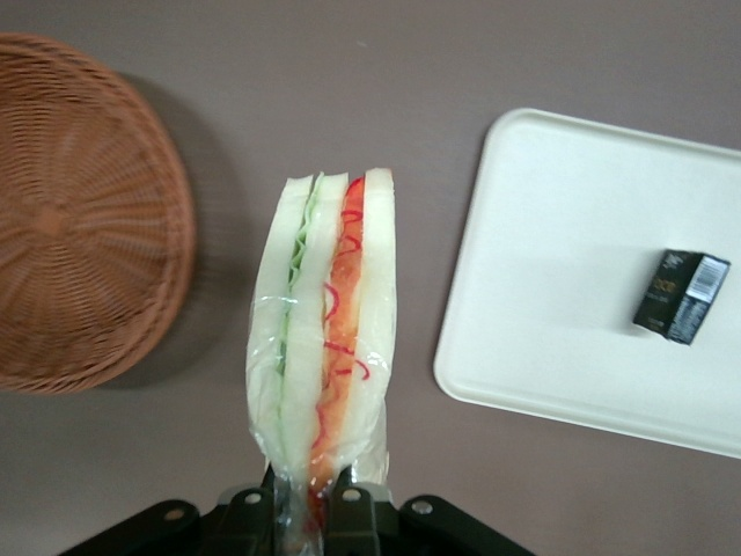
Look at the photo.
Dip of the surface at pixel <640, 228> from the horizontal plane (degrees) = 1
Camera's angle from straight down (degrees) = 8
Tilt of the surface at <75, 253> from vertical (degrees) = 89
